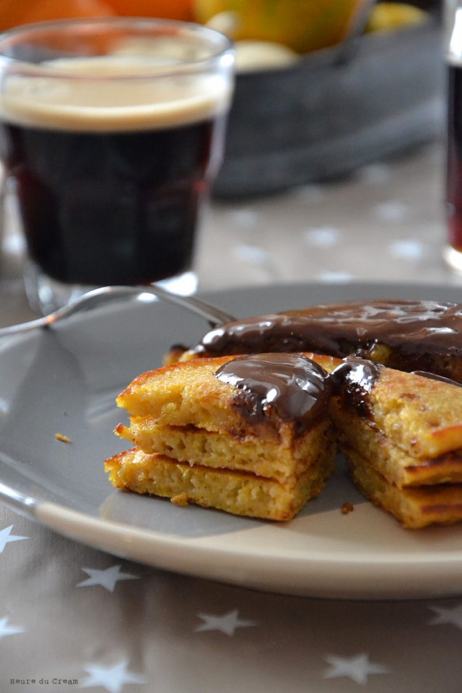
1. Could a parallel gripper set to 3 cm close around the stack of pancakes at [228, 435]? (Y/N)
N
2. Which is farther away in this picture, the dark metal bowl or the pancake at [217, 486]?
the dark metal bowl
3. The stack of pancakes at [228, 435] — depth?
35.8 cm
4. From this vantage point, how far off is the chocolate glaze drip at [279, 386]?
35.8 cm
